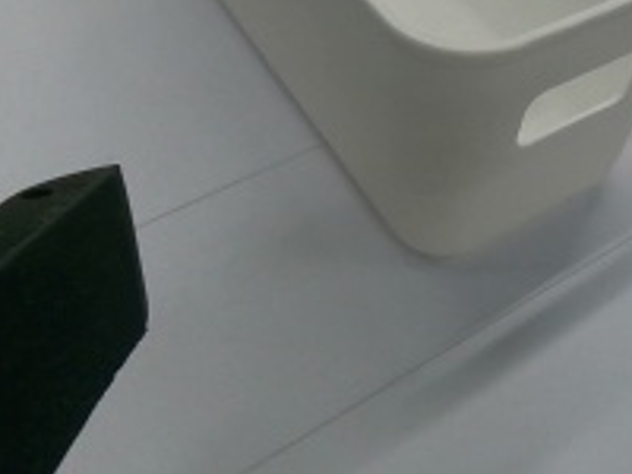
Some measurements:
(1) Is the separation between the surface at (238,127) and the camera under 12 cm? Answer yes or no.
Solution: no
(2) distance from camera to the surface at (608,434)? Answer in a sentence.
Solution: The range from the camera to the surface at (608,434) is 18.5 cm.
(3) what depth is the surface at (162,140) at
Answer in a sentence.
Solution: From the lens, the surface at (162,140) is about 26.5 cm away.
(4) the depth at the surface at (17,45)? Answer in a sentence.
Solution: From the viewpoint of this photo, the surface at (17,45) is 30.1 cm away.
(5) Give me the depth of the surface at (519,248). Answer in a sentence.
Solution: The z-distance from the camera to the surface at (519,248) is 22.3 cm.
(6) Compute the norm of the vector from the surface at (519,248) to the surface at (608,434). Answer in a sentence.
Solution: Measured in 3D, the distance from the surface at (519,248) to the surface at (608,434) is 6.7 cm.
